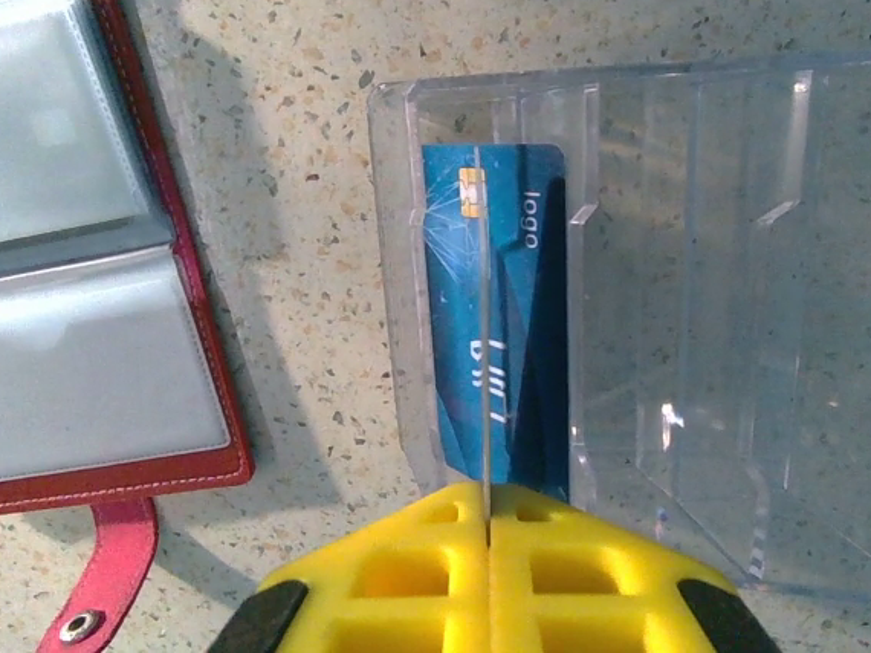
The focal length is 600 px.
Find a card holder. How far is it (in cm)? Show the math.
Location: (81, 334)
Endpoints: (121, 8), (121, 623)
Size in the image = 623 - 8 = 615 px
True size ≈ 16.9 cm
Distance = focal length * true size / size in the image = 600 * 16.9 / 615 = 16.5 cm
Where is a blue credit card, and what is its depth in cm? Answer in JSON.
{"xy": [524, 334], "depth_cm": 12.8}
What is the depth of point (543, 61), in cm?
14.9
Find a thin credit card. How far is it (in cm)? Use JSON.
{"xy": [486, 317], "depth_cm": 13.3}
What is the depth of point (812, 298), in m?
0.162
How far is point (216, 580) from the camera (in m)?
0.201
